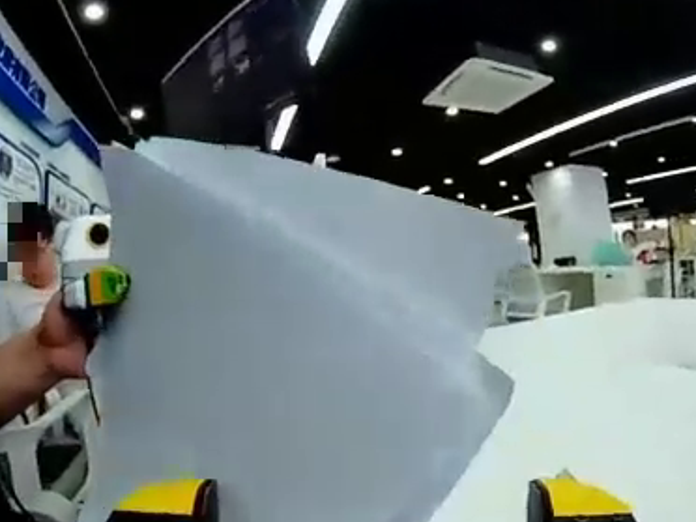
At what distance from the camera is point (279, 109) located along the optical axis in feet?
2.641

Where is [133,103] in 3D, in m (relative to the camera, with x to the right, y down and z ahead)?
(-2.168, -1.642, 3.350)

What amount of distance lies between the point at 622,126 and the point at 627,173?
49.04 inches

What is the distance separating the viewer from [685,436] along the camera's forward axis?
0.587ft

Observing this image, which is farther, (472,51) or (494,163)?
(494,163)

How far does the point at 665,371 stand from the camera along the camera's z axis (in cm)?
31.3

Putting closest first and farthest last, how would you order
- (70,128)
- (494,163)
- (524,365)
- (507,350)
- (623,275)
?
(524,365)
(507,350)
(70,128)
(623,275)
(494,163)

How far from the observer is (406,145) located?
520.0 cm

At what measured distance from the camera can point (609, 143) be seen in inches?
184.92

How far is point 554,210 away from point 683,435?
19.896 ft

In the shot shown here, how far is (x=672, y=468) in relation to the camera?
0.495ft

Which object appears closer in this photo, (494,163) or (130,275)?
(130,275)

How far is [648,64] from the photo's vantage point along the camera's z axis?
2.759 meters

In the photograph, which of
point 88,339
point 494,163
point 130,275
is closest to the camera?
point 130,275

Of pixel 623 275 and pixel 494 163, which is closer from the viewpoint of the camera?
pixel 623 275

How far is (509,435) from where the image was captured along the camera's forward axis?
26.1 centimetres

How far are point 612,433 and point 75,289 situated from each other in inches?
16.84

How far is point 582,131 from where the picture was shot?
15.220ft

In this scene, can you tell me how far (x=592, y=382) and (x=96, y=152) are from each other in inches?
160.81

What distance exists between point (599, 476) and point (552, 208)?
20.072 feet

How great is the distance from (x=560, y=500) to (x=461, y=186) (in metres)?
6.038

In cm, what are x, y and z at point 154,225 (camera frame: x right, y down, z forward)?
(-11.4, -2.3, 21.3)

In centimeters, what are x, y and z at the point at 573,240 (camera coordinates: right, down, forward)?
(340.7, -39.1, 530.0)
